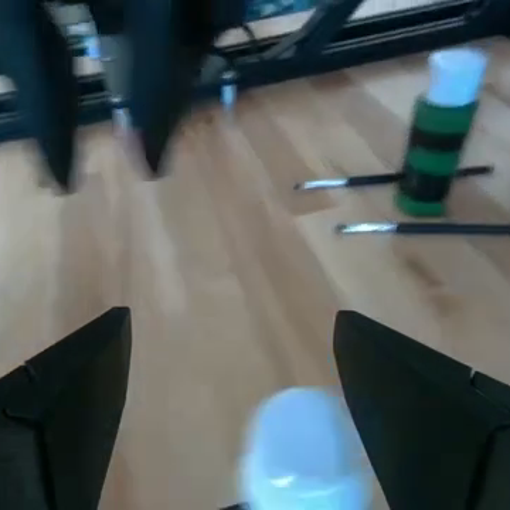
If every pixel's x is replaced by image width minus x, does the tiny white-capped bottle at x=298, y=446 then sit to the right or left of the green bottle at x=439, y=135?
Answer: right
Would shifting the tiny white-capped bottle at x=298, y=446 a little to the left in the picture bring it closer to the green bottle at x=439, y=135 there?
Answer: no
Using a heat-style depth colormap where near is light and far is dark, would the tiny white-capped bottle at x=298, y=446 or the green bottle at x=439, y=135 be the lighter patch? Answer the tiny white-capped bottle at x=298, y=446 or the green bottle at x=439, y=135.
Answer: the tiny white-capped bottle
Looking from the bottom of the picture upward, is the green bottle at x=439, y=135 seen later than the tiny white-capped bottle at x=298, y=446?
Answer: yes
